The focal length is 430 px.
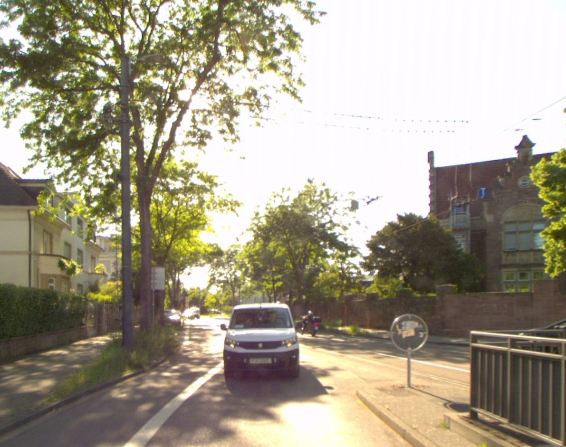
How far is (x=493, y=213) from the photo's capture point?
1822 inches

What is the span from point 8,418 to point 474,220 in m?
50.6

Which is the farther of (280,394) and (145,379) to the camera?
(145,379)

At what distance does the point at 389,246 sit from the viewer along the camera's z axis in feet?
124

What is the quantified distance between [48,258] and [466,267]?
3078 centimetres

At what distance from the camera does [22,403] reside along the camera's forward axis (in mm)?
6686

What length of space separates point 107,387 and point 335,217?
34.4m

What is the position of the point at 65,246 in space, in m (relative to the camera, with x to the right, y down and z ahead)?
(-17.43, 1.70, 32.71)

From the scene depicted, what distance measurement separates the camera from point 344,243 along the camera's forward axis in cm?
3779

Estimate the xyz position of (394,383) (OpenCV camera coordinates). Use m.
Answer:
(2.46, 3.59, 9.66)

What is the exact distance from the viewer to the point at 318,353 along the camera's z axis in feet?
53.7

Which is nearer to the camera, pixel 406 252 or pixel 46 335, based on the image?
pixel 46 335

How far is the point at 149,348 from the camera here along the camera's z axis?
39.7ft

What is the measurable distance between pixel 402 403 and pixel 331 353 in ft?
31.9

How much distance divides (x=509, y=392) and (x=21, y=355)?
12.4 metres

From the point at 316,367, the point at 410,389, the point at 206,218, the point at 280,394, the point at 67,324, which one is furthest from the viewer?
the point at 206,218

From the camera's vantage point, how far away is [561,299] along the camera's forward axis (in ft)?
68.2

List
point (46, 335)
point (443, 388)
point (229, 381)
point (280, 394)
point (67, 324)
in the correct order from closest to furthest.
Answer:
point (280, 394) → point (443, 388) → point (229, 381) → point (46, 335) → point (67, 324)

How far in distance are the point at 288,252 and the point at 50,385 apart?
33.4 m

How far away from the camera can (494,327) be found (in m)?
22.4

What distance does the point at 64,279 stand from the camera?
1126 inches

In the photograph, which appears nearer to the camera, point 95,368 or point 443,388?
point 443,388

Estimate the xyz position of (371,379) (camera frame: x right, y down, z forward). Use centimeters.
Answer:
(206, 371, 1013)
